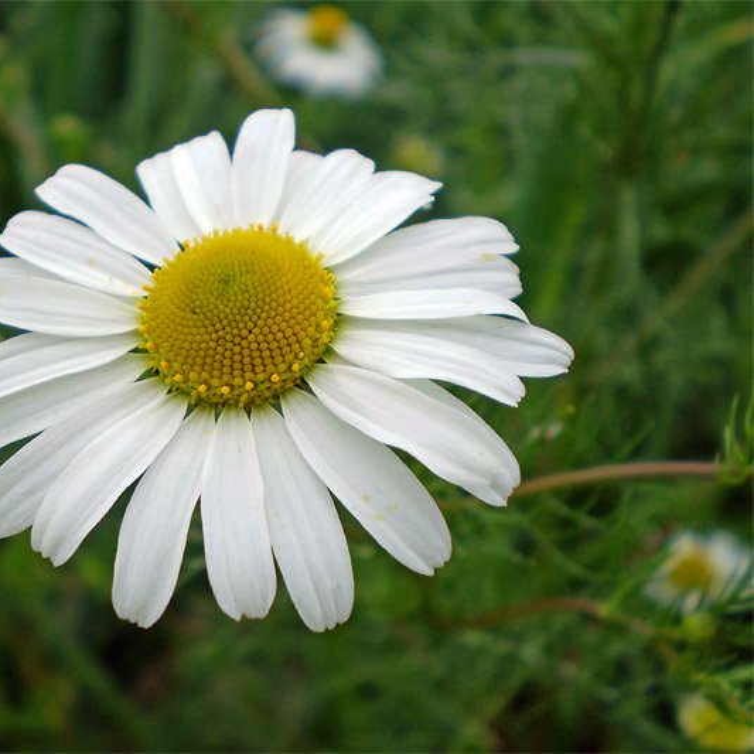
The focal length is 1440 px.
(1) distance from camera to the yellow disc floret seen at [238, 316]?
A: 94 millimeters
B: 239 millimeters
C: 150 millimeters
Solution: A: 94 millimeters
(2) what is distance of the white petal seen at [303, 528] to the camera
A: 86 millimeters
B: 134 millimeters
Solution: A: 86 millimeters
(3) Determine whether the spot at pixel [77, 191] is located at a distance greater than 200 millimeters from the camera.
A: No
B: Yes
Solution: A: No
